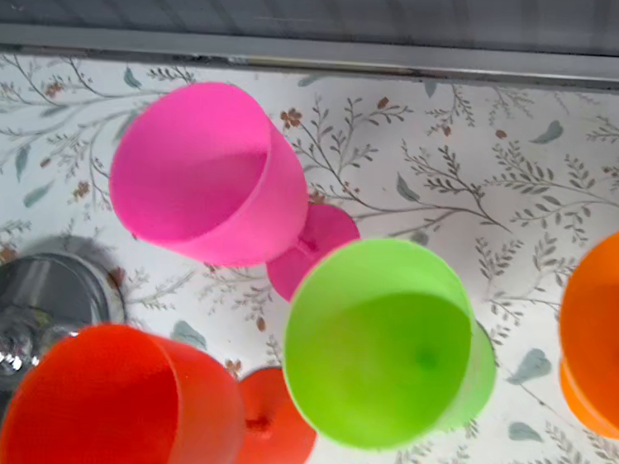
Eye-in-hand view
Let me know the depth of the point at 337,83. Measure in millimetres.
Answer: approx. 485 mm
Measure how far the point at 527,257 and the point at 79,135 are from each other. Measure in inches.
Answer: approx. 16.1 in
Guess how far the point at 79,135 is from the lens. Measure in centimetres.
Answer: approx. 57.0 cm
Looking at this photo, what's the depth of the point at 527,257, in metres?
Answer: approx. 0.381 m
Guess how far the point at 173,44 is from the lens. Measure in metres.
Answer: approx. 0.574 m
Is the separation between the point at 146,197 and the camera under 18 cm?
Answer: no
